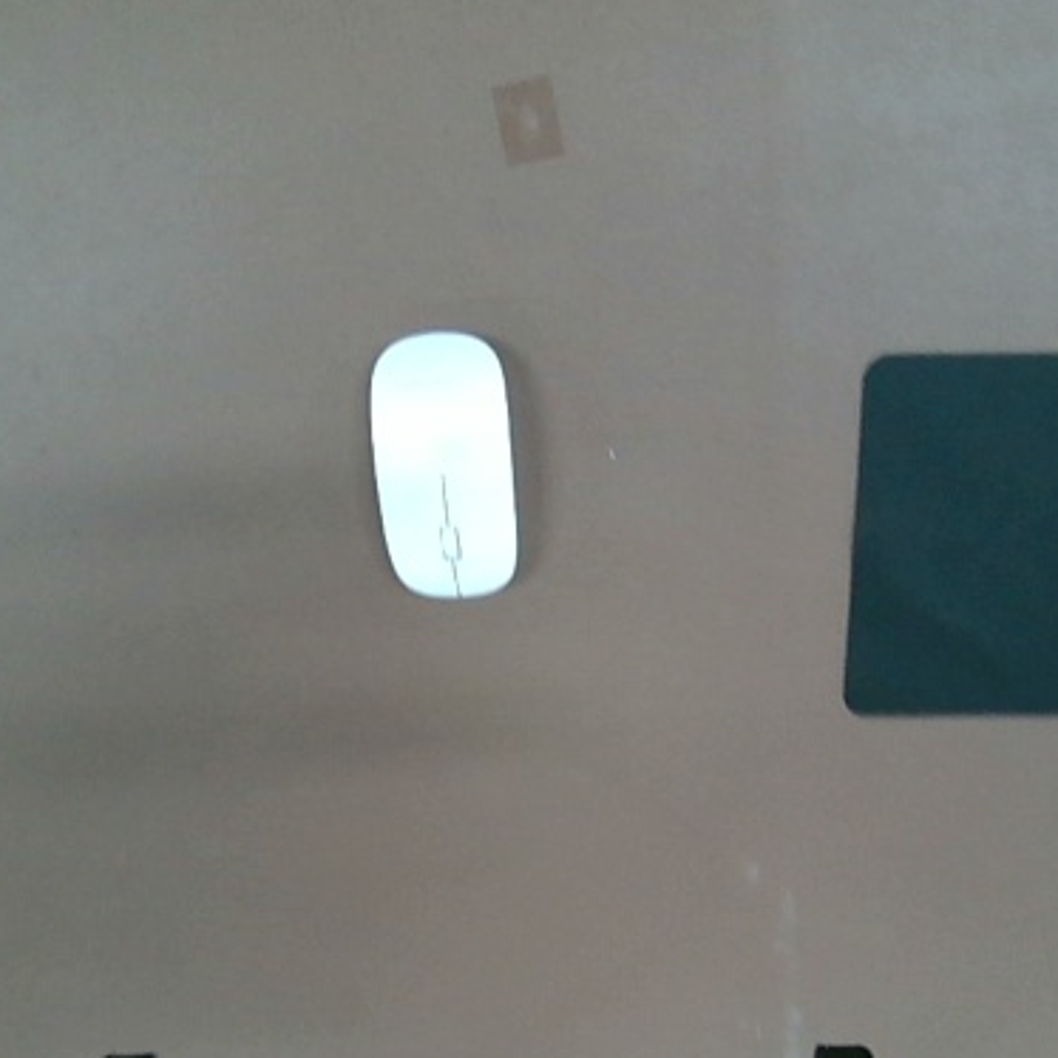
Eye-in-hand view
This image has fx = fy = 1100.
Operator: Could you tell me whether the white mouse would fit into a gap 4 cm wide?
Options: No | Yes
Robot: No
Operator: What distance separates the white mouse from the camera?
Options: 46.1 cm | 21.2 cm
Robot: 46.1 cm
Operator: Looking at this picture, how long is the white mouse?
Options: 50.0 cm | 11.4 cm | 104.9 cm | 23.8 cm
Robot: 11.4 cm
